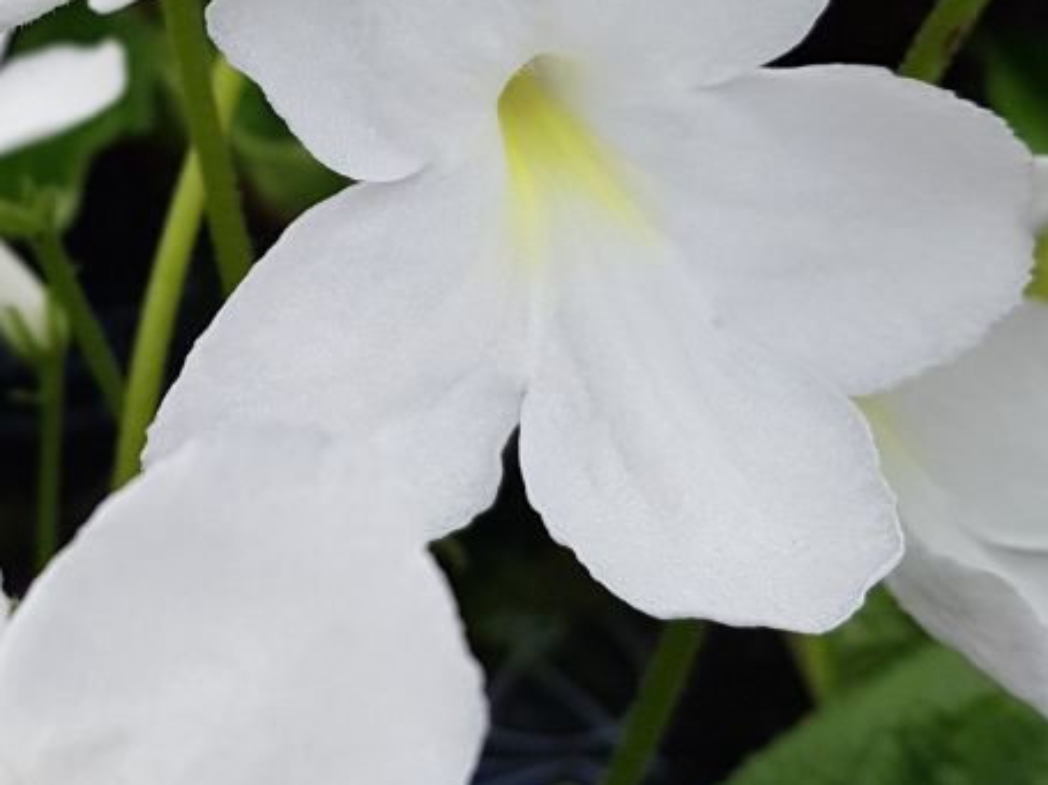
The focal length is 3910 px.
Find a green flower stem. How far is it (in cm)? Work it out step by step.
Pixel: (166, 291)
Edges: (116, 484), (222, 61)
Apparent span = √((222 − 116)² + (484 − 61)²) = 436 px
Physical span ≈ 2.2 cm
Depth = focal length × physical span / apparent span = 3910 × 2.2 / 436 = 19.7 cm
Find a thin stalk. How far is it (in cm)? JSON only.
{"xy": [208, 125], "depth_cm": 17.2}
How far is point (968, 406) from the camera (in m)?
0.182
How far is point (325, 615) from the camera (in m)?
0.138
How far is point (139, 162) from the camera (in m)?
0.345
